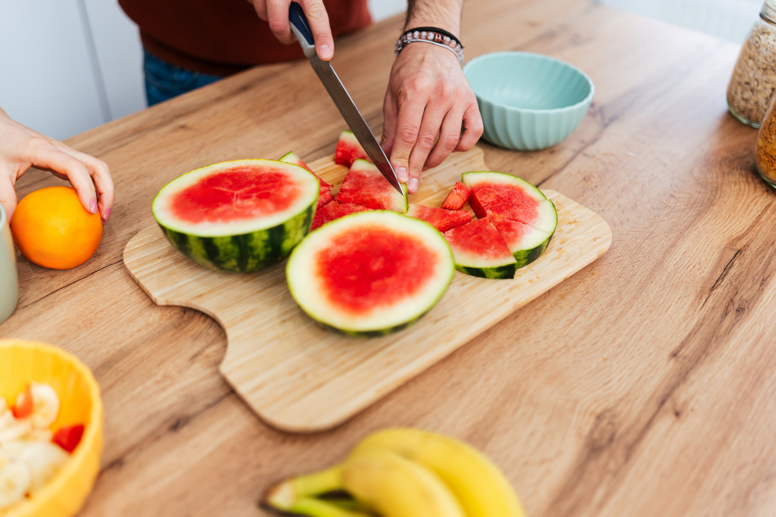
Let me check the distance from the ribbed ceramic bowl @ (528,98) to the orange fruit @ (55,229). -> 582 millimetres
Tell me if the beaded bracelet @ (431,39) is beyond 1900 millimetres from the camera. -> nope
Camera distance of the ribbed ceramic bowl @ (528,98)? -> 881 millimetres
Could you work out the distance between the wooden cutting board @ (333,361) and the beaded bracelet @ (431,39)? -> 413 millimetres
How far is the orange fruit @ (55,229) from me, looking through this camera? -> 601 millimetres
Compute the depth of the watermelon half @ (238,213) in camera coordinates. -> 586 millimetres
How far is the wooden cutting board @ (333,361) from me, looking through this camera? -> 557 millimetres
